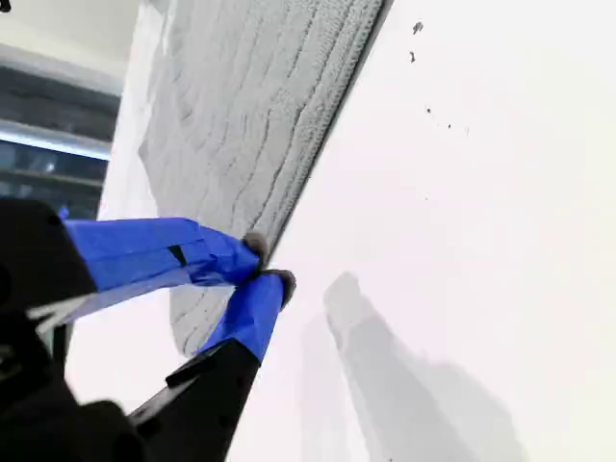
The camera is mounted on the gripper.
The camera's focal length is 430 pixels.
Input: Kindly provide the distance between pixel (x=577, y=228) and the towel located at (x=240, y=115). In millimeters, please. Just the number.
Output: 176
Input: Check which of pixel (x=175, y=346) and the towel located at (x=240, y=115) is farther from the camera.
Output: pixel (x=175, y=346)
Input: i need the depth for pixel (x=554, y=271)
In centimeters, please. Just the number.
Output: 9
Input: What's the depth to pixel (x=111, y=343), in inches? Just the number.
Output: 17
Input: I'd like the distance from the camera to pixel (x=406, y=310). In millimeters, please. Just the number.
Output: 118
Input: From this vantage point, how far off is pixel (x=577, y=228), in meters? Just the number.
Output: 0.08
